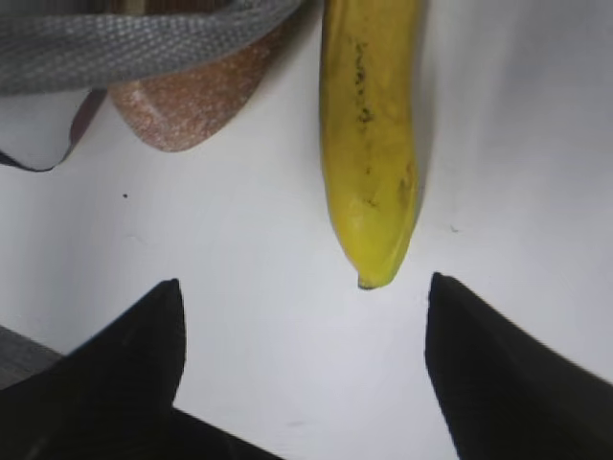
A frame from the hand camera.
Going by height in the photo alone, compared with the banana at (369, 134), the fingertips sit lower.
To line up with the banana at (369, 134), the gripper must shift right.
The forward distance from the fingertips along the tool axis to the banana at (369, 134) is 78 mm.
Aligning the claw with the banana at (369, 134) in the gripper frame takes 27 mm right and 25 mm up.
